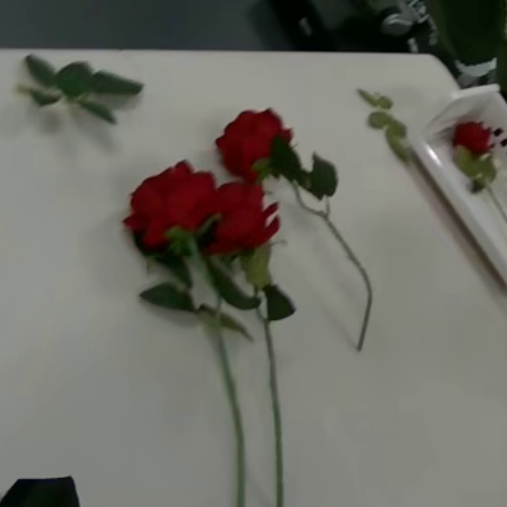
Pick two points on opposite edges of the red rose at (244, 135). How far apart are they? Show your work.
True size ≈ 5.4 cm
Edge pixels: (230, 123), (268, 156)
Size in pixels = √((268 − 230)² + (156 − 123)²) = 50 px
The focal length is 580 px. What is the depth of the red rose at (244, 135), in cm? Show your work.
Distance from the camera = focal length × true size ÷ size in pixels = 580 × 5.4 ÷ 50 = 62.6 cm
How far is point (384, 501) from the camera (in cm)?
55.9
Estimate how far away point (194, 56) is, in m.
0.732
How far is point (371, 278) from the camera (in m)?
0.737
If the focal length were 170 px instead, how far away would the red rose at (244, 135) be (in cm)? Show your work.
Distance from the camera = focal length × true size ÷ size in pixels = 170 × 5.4 ÷ 50 = 18.4 cm
